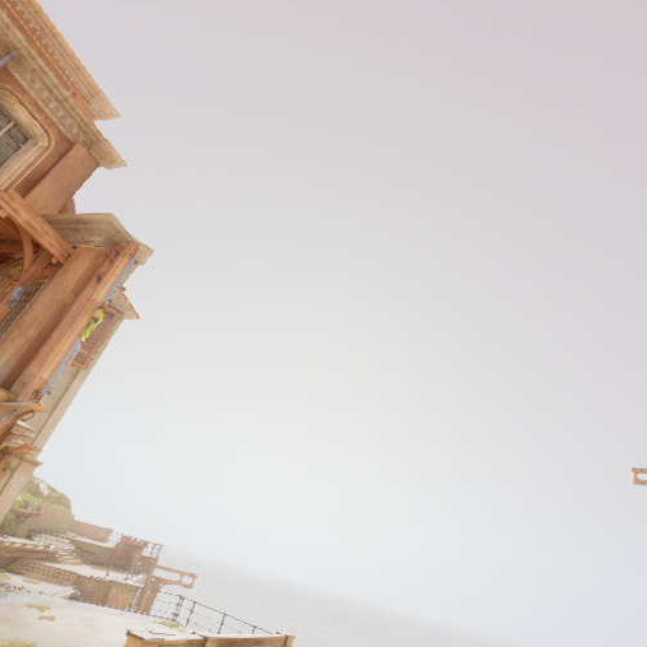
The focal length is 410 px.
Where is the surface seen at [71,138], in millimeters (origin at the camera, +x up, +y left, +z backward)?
(5419, 7422, -13180)

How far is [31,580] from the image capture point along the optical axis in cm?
1979

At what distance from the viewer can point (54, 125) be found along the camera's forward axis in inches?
503

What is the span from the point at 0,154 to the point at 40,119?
148cm

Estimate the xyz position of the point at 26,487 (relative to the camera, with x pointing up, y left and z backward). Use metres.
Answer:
(-11.08, 19.56, -27.68)

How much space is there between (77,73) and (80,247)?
32.7 feet

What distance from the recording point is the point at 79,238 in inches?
421

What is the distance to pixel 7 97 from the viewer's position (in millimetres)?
11842

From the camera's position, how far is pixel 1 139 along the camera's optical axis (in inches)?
471

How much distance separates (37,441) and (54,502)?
60.9 ft

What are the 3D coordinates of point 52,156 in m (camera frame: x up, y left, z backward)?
(4.71, 7.71, -12.71)

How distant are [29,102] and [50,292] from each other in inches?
242

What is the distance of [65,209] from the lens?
538 inches

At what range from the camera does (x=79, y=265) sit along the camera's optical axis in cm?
1010

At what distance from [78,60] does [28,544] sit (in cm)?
2328

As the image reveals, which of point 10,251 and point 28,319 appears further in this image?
point 10,251

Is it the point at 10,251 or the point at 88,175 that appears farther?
the point at 88,175

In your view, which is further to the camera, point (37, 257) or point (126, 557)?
point (126, 557)

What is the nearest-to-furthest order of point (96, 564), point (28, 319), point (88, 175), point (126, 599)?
point (28, 319) < point (88, 175) < point (126, 599) < point (96, 564)

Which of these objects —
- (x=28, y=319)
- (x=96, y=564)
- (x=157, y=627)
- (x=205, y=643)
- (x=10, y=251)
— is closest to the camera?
(x=28, y=319)

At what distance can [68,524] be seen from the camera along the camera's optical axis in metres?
29.1

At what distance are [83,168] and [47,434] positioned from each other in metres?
12.5

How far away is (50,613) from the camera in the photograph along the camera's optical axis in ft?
46.4
